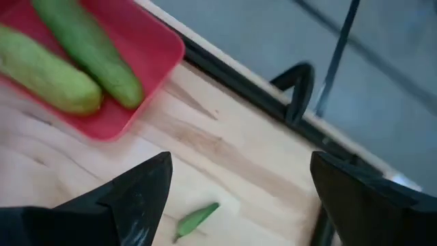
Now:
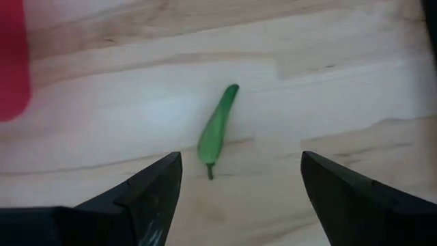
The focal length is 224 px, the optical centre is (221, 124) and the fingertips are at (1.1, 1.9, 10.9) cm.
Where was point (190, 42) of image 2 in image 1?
[213, 167]
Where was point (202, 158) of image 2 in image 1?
[179, 229]
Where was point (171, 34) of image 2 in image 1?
[208, 157]
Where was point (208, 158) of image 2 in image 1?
[182, 231]
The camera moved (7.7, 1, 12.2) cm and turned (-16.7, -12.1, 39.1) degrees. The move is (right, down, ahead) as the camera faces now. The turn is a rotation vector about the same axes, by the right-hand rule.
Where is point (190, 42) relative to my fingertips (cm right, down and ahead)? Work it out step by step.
Match in image 1: (213, 167)
Lens distortion: small
Corrected for the turn = (213, 167) rotated by (16.7, 12.1, -39.1) degrees = (265, 86)
Disparity in x = 265 - 190 = 75 px
Pixels from centre = 265 - 221 = 44 px
Depth = (focal length * move right - pixels from centre * move ahead) / disparity = (224 * 7.7 - 44 * 12.2) / 75 = (1724.8 - 536.8) / 75 = 1188 / 75 = 15.8 cm
Right of the camera = (x - centre x) * depth / focal length = (190 - 221) * 15.8 / 224 = -2.2 cm
Down from the camera = (y - centre y) * depth / focal length = (42 - 124) * 15.8 / 224 = -5.8 cm
From the fingertips = (right, down, depth) - fingertips = (-2.2, -5.8, 15.8) - (1.1, 1.9, 10.9) = (-3.3, -7.7, 4.9) cm
Would closing now pinch that exact spot? no
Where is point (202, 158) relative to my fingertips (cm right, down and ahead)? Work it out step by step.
Match in image 1: (179, 229)
Lens distortion: small
Corrected for the turn = (179, 229) rotated by (16.7, 12.1, -39.1) degrees = (274, 150)
Disparity in x = 274 - 202 = 72 px
Pixels from centre = 274 - 221 = 53 px
Depth = (focal length * move right - pixels from centre * move ahead) / disparity = (224 * 7.7 - 53 * 12.2) / 72 = (1724.8 - 646.6) / 72 = 1078.2 / 72 = 15.0 cm
Right of the camera = (x - centre x) * depth / focal length = (202 - 221) * 15.0 / 224 = -1.3 cm
Down from the camera = (y - centre y) * depth / focal length = (158 - 124) * 15.0 / 224 = 2.3 cm
From the fingertips = (right, down, depth) - fingertips = (-1.3, 2.3, 15.0) - (1.1, 1.9, 10.9) = (-2.4, 0.4, 4.1) cm
Would closing now pinch that exact spot? no
